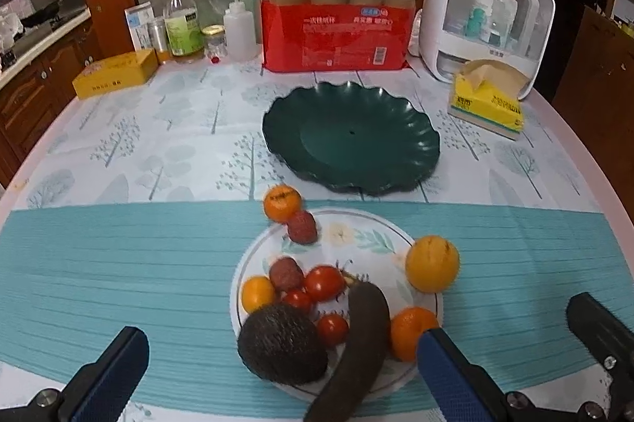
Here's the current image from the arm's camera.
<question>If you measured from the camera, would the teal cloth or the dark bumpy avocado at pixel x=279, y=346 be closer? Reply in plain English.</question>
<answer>Between the teal cloth and the dark bumpy avocado at pixel x=279, y=346, the one closer to the camera is the dark bumpy avocado.</answer>
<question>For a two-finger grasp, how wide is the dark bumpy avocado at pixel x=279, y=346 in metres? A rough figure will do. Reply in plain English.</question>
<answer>The span of the dark bumpy avocado at pixel x=279, y=346 from edge to edge is 0.06 meters.</answer>
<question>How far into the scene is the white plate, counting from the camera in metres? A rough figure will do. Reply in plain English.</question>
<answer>The white plate appears at a camera distance of 0.32 meters.</answer>
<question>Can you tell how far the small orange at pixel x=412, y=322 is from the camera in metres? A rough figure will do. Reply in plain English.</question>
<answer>The small orange at pixel x=412, y=322 lies at roughly 0.24 meters from the camera.</answer>
